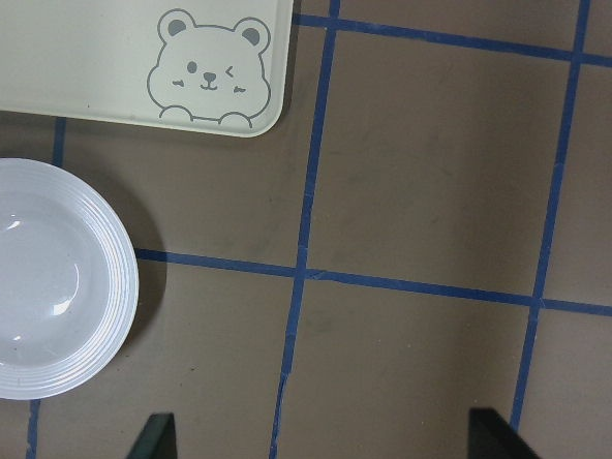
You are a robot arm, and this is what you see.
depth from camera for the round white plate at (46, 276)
46.5 centimetres
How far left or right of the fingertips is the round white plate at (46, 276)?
24.2 centimetres left
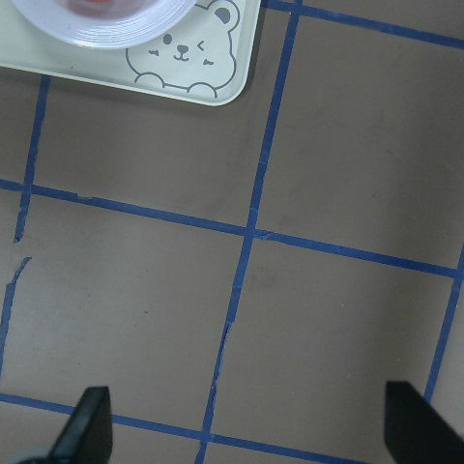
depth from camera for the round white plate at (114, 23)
46.0 centimetres
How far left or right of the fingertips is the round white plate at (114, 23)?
11.3 centimetres left
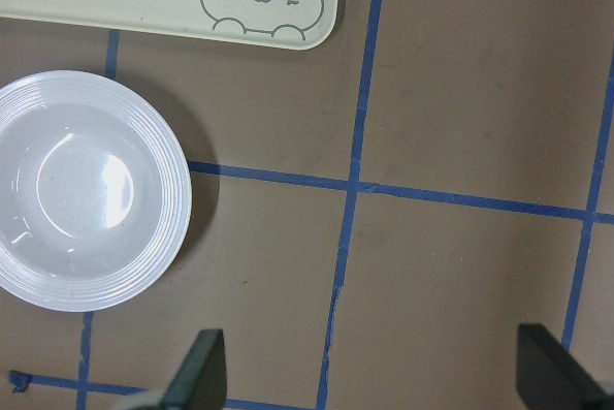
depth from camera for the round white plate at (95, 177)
46.3 centimetres
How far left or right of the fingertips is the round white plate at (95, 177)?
24.2 centimetres left
